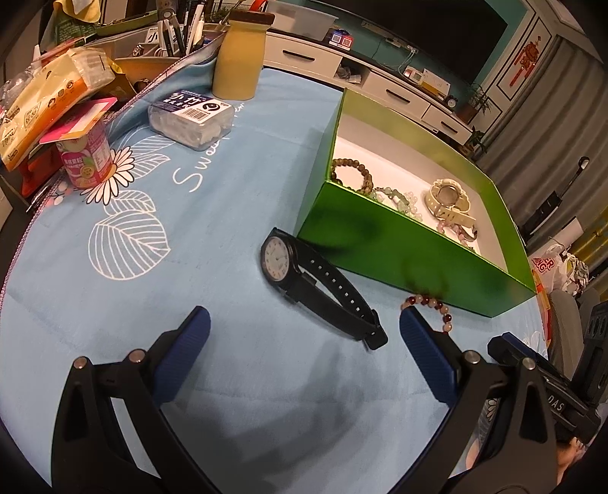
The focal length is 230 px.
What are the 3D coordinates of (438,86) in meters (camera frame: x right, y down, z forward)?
(1.257, -1.447, 1.554)

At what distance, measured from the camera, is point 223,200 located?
0.184 metres

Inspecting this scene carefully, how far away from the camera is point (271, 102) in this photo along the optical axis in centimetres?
30.5

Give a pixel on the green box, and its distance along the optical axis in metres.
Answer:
(399, 247), 0.149 metres

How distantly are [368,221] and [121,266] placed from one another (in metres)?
0.169

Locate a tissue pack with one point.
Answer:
(46, 103)

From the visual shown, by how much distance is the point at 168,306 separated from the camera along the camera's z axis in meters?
0.126

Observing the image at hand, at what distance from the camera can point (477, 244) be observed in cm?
28.4

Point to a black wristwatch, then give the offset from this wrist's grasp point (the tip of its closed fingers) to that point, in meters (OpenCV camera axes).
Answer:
(304, 281), offset (0.001, -0.010, 0.010)

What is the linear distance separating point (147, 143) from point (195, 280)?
163 mm

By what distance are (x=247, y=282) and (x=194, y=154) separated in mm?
141

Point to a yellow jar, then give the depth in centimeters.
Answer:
(239, 53), 22.6 centimeters

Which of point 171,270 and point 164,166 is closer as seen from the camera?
point 171,270

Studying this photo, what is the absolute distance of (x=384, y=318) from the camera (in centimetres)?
17.2

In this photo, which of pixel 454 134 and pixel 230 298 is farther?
pixel 454 134

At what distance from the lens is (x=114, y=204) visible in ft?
0.478

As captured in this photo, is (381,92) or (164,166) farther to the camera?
(381,92)

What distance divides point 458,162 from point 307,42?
61.44 inches

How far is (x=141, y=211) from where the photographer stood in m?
0.152

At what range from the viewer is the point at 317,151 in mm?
264

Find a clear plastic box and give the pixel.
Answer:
[190,118]

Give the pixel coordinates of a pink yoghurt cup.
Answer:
[86,152]

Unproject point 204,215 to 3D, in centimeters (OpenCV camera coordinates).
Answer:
(-7.8, -2.0, 17.0)
